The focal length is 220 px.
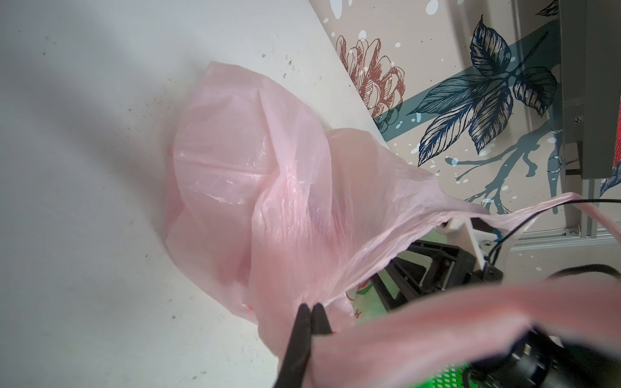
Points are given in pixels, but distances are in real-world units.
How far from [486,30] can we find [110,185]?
66.5cm

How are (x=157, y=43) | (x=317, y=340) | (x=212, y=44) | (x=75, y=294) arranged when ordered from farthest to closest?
(x=212, y=44), (x=157, y=43), (x=75, y=294), (x=317, y=340)

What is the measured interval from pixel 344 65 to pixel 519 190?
2.162ft

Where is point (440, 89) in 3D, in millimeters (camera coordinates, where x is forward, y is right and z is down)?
(549, 330, -235)

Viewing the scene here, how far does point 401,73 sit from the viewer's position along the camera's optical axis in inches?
21.42

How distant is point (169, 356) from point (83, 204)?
0.354 feet

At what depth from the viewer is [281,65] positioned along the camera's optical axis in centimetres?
33.4

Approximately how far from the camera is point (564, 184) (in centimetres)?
63.2

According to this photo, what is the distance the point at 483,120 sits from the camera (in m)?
0.575

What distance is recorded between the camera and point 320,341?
0.071 metres

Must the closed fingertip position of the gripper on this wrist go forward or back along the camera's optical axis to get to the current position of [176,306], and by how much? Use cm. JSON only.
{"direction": "forward", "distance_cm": 6.4}

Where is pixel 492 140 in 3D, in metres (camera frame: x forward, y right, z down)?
(0.605, 0.509, -0.125)

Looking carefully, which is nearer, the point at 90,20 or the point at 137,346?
the point at 137,346

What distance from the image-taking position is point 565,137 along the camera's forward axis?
16.22 inches

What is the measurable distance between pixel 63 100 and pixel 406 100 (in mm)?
634

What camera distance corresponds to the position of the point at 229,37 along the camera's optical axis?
26.3 centimetres

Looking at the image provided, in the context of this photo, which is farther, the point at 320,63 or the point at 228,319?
the point at 320,63

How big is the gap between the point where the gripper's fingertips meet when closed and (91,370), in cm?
13.0

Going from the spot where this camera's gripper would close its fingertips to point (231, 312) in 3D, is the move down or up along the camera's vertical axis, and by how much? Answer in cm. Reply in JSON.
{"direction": "down", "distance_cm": 4.7}

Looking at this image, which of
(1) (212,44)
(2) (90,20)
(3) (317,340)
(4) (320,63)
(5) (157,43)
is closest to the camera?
(3) (317,340)

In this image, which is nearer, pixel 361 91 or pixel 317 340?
pixel 317 340

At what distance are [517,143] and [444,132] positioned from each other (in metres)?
0.190

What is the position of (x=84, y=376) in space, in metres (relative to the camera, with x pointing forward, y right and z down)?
(0.119, -0.123, 0.095)

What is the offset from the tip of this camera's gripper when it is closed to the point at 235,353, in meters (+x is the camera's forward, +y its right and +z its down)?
(0.088, -0.061, 0.078)

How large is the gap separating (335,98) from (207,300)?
1.351ft

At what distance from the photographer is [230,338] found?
0.596 ft

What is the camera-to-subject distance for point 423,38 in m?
0.487
